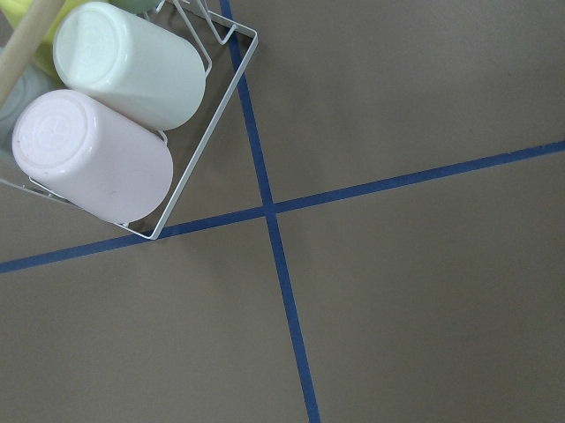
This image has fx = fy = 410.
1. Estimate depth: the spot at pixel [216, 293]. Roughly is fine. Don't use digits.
thirty-eight centimetres
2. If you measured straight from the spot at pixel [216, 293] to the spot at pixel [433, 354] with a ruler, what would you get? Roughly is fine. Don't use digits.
twenty centimetres
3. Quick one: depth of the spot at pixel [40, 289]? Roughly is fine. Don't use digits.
thirty-eight centimetres
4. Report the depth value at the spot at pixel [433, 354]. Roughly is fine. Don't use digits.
thirty-seven centimetres
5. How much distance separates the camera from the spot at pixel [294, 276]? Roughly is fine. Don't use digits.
thirty-eight centimetres
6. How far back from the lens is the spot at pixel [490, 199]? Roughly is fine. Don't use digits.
thirty-nine centimetres
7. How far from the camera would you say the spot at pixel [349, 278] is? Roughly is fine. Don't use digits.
thirty-eight centimetres
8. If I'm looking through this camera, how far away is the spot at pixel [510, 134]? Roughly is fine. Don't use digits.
thirty-nine centimetres
